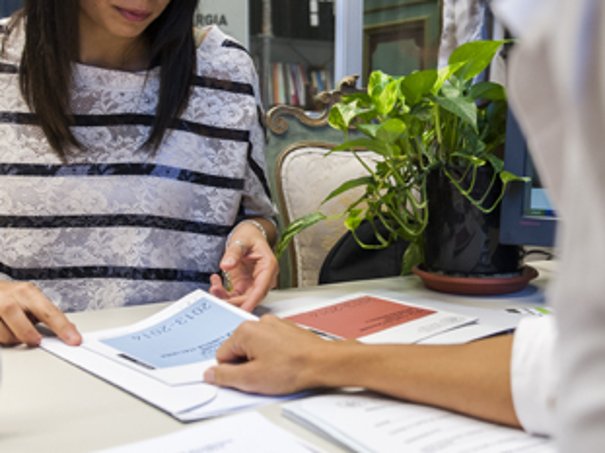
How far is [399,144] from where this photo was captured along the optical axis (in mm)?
1264

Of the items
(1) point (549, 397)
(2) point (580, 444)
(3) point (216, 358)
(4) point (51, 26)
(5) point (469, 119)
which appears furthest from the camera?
(4) point (51, 26)

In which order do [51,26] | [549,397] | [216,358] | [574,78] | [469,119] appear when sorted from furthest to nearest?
[51,26]
[469,119]
[216,358]
[549,397]
[574,78]

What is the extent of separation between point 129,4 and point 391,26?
1850 mm

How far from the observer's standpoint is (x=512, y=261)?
50.1 inches

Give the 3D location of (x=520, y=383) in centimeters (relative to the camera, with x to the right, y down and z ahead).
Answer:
(19, 13, 67)

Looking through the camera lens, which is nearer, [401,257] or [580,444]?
[580,444]

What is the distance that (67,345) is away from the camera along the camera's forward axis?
96 cm

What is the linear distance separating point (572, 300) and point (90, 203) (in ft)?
4.13

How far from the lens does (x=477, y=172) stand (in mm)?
1217

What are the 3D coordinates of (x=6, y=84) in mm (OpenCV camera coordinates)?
(-548, -267, 1455)

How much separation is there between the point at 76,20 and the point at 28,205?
0.36 m

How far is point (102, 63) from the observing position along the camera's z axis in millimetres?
1544

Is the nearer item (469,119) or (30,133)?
(469,119)

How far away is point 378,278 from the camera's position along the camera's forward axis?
145cm

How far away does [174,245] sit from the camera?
5.01 feet

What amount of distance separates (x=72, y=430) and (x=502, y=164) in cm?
76

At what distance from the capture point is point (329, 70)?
10.2 ft

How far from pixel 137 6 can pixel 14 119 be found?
0.31 metres

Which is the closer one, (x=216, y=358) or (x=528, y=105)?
(x=528, y=105)

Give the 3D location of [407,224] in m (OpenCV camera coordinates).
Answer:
(0.18, 0.00, 1.32)

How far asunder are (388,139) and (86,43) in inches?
26.6

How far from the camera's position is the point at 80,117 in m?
1.48
